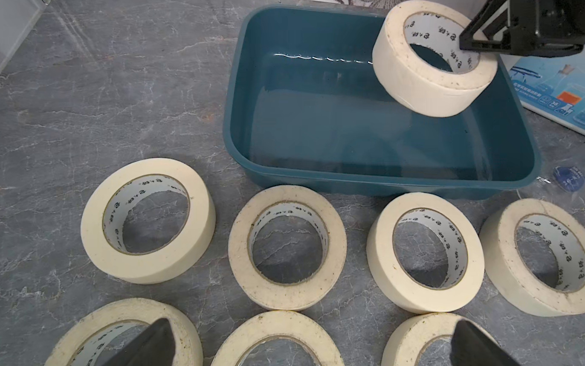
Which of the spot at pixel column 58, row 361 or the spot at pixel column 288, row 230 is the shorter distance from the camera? That would be the spot at pixel column 58, row 361.
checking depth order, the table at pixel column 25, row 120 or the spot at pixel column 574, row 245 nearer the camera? The spot at pixel column 574, row 245 is closer.
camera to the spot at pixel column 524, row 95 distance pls About 41.5 cm.
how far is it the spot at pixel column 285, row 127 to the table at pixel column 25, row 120 Roughly 32.0 cm.
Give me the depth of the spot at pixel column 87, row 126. Around 37.1 cm.
